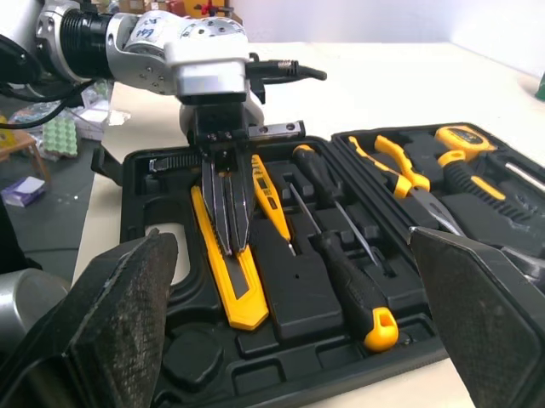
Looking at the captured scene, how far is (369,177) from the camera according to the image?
0.284m

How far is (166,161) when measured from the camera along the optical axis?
288mm

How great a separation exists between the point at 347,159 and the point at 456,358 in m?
0.243

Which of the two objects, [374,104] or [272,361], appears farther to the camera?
[374,104]

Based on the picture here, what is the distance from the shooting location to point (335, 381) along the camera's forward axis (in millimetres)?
165

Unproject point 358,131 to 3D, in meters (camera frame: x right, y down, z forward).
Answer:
(0.089, -0.076, 0.350)

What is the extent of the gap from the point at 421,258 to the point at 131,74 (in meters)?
0.275

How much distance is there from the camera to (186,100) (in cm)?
21.0

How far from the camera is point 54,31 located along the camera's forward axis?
10.29 inches

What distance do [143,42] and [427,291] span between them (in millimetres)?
265

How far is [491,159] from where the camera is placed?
0.315 meters

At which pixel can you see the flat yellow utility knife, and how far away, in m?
(237, 297), 0.197 m

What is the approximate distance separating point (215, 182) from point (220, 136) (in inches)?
1.31

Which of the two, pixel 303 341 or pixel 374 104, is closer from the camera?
pixel 303 341

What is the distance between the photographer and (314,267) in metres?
0.212

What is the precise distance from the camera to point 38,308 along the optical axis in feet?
0.991

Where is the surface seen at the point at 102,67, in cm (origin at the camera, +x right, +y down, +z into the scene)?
(-14.5, -11.5, 28.2)

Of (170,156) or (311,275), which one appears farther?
(170,156)
